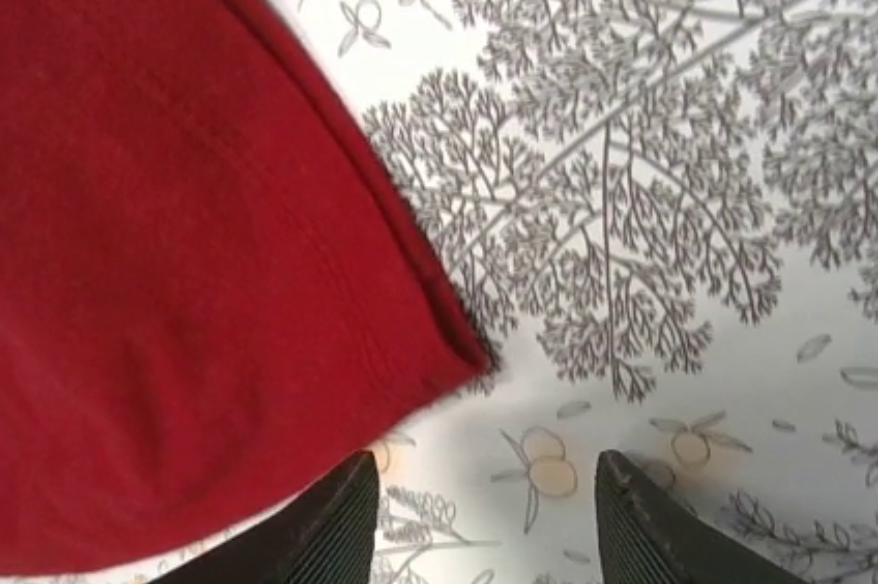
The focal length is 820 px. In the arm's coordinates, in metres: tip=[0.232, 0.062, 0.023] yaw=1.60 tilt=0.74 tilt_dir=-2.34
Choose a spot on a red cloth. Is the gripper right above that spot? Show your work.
Red cloth: pixel (139, 286)
Going straight down, the gripper lands at: (525, 441)
Error right in the image ≈ -0.090 m
Error up in the image ≈ 0.023 m
Image right, in the arm's axes = (cos(yaw), sin(yaw)) = (cos(1.60), sin(1.60)) = (-0.029, 1.000)
Image up, in the arm's axes = (-sin(yaw), cos(yaw)) = (-1.000, -0.029)
Move = error right × image right + error up × image up = -0.090 × (-0.029, 1.000) + 0.023 × (-1.000, -0.029) = (-0.020, -0.091) m
New position = tip + move = (0.232, 0.062) + (-0.020, -0.091) = (0.212, -0.029) m
Length of the move = √((-0.020)² + (-0.091)²) = 0.093 m
Lined up (within 0.02 m)? 0.093 ≥ 0.02, so no
